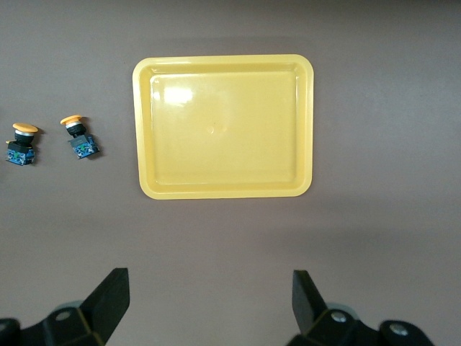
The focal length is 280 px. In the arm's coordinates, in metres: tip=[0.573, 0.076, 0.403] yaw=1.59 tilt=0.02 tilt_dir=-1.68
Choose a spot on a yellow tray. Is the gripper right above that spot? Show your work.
Yellow tray: at (223, 187)
Going straight down, the gripper lands at: (228, 180)
Error right in the image ≈ -0.009 m
Error up in the image ≈ -0.014 m
Image right, in the arm's axes = (cos(yaw), sin(yaw)) = (cos(1.59), sin(1.59)) = (-0.019, 1.000)
Image up, in the arm's axes = (-sin(yaw), cos(yaw)) = (-1.000, -0.019)
Move = error right × image right + error up × image up = -0.009 × (-0.019, 1.000) + (-0.014) × (-1.000, -0.019) = (0.014, -0.009) m
Goal = tip + move = (0.573, 0.076) + (0.014, -0.009) = (0.587, 0.067) m
Length of the move = √(0.014² + (-0.009)²) = 0.017 m
Lined up (within 0.02 m)? 0.017 < 0.02, so yes
